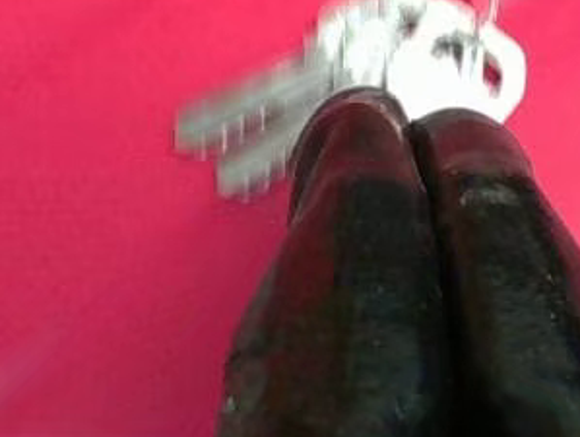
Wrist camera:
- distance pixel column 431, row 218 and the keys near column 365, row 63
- ~0.066 m.
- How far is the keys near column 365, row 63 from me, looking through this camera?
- ~0.128 m.
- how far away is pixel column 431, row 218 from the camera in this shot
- ~0.067 m.
